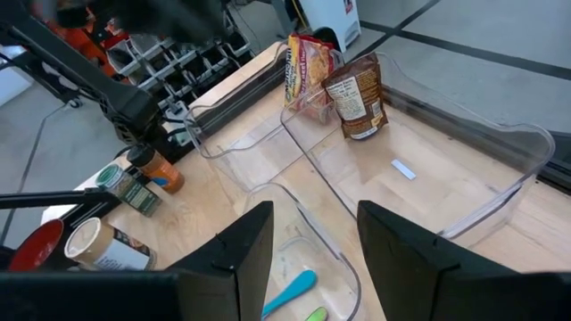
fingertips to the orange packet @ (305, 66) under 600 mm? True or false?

True.

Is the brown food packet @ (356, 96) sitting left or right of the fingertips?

right

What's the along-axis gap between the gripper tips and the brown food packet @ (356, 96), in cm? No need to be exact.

30

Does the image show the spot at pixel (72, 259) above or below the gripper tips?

Below.

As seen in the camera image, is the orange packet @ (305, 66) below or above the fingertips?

Above.

